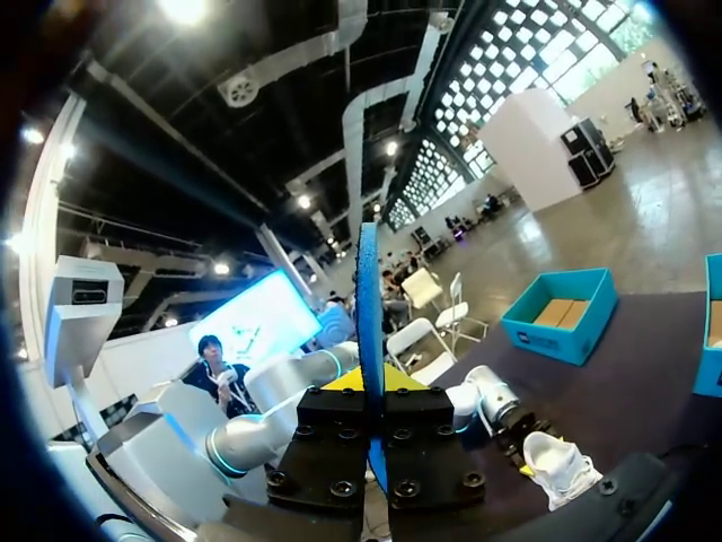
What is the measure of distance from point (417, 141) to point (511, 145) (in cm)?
395.1

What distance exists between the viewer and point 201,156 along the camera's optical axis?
3947 millimetres

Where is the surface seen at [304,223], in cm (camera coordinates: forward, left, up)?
(780.8, 252.3, 189.2)

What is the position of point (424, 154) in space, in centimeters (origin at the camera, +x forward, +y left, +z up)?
(760.1, -171.1, 443.3)

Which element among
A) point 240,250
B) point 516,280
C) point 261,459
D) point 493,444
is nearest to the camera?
point 261,459

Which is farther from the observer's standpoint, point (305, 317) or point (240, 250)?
point (240, 250)

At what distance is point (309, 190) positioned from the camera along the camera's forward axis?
22.775ft

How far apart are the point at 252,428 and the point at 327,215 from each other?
331.90 inches

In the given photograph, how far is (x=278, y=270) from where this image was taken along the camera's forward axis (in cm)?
191.4

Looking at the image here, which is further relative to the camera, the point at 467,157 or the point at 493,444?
the point at 467,157

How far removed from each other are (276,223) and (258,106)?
3.810 metres

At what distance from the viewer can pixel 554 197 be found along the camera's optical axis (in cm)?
426.6

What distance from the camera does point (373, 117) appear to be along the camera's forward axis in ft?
18.775

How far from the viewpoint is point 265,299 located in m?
1.803

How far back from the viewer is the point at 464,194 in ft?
24.067

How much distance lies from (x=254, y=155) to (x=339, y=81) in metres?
2.852

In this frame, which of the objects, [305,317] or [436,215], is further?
[436,215]

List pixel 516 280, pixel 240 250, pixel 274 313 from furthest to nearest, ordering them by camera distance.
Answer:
pixel 240 250 → pixel 516 280 → pixel 274 313

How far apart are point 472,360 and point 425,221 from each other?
7453 millimetres

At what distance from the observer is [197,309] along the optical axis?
5.872 m

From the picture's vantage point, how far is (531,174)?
4.431 metres

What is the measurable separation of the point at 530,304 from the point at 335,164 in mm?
7119

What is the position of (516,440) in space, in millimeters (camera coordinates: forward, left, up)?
(375, -315, -370)
